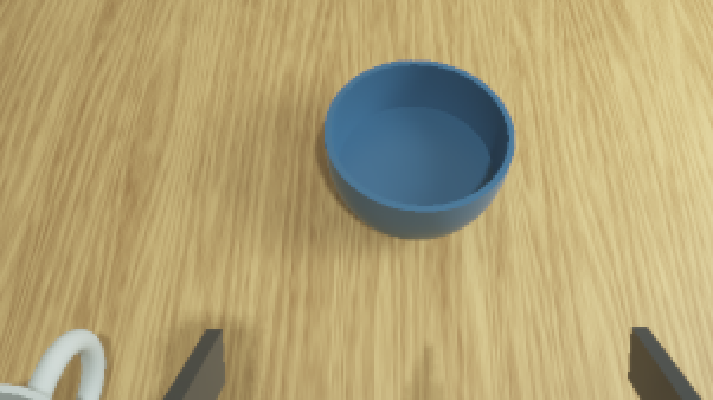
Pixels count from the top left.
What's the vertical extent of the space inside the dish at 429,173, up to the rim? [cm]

3.5

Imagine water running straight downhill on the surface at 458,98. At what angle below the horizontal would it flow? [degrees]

83

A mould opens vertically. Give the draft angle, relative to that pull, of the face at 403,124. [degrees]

90

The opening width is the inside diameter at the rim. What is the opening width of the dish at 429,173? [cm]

10.0

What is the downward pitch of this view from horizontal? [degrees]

58

